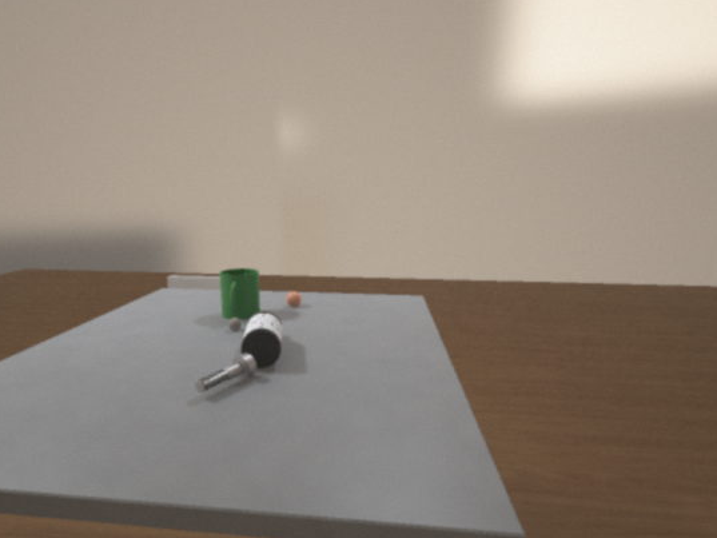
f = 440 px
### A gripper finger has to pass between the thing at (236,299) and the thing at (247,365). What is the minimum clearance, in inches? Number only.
11.1

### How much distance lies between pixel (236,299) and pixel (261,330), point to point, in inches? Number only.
12.0

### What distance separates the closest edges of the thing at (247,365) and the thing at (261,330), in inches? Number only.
0.6

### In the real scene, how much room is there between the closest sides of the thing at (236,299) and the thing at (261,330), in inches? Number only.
4.1

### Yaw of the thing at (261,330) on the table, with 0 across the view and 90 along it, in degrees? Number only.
81

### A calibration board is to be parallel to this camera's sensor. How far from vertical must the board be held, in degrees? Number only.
10

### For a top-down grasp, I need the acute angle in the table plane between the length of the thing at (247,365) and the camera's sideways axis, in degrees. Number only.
61

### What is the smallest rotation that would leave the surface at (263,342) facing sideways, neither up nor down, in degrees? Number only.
0

